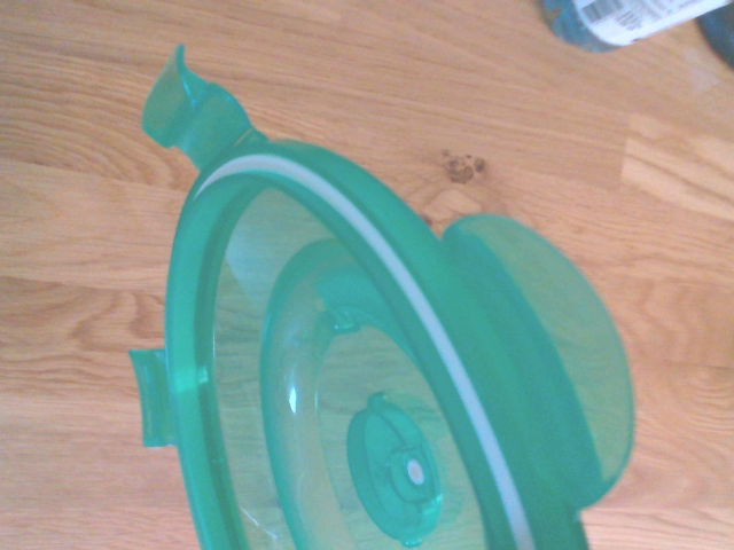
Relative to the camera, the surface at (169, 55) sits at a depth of 0.333 m.
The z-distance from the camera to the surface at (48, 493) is 0.314 m.
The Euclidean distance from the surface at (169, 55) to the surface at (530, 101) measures 0.208 m.
